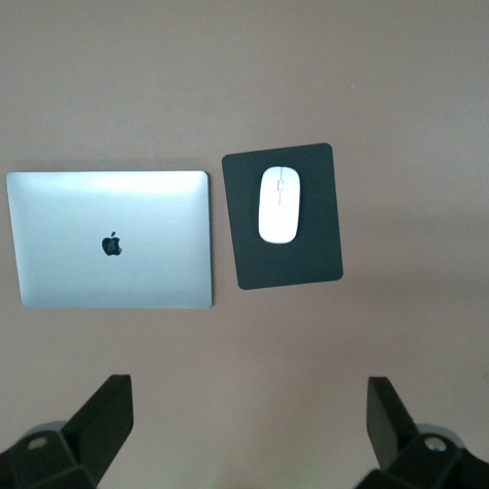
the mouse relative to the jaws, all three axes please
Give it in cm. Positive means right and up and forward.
2.1, 11.5, 42.7
